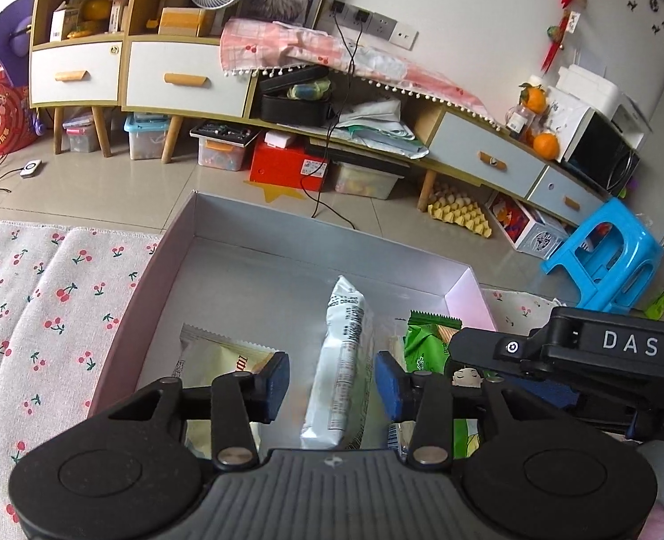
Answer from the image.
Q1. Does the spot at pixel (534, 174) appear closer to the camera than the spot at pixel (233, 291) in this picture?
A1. No.

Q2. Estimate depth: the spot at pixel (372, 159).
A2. About 95.2 cm.

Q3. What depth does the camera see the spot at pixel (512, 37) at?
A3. About 87.8 cm.

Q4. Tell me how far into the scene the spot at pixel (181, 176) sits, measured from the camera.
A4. About 88.0 cm.

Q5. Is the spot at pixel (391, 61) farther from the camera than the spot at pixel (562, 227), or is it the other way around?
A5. The spot at pixel (562, 227).

